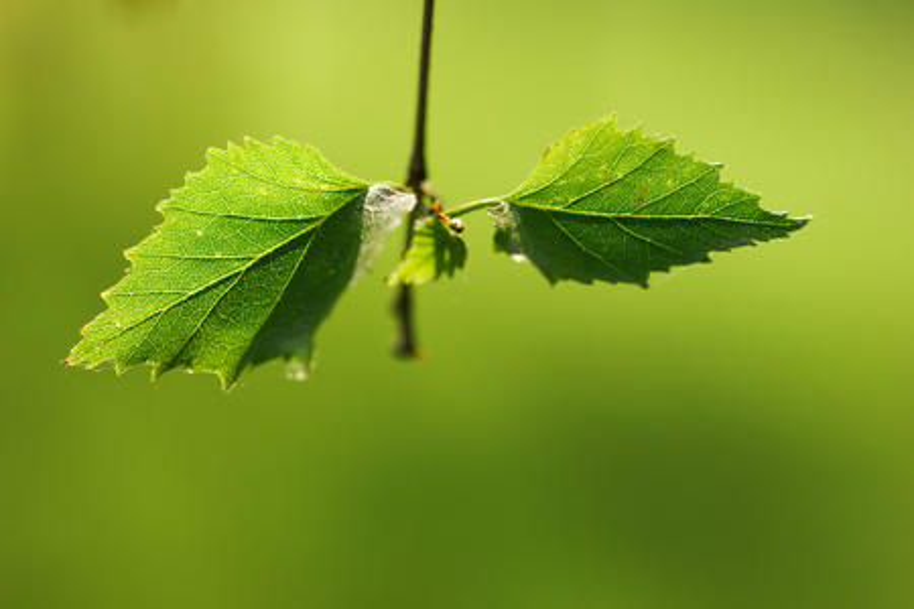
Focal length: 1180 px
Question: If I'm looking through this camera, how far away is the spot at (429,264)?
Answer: 12.9cm

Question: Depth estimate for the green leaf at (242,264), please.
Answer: 13.1cm

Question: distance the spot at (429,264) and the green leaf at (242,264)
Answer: 2.1cm

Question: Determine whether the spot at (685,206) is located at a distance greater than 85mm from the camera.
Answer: yes

